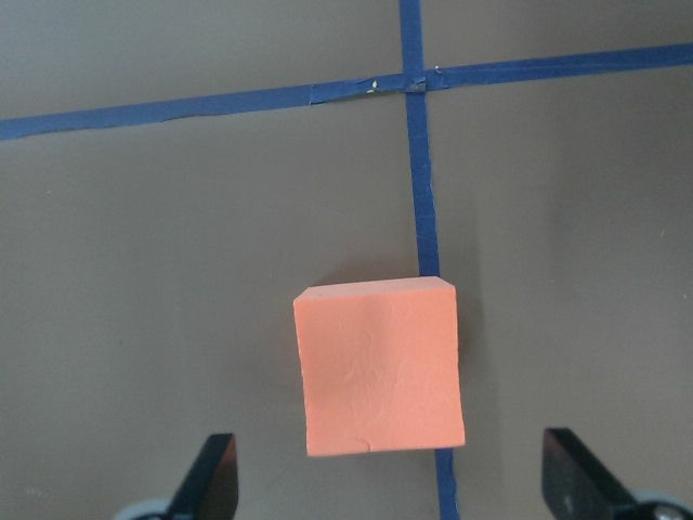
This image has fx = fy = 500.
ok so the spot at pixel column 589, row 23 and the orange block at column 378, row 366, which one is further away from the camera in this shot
The spot at pixel column 589, row 23.
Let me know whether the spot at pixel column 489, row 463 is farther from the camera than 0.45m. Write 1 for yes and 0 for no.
0
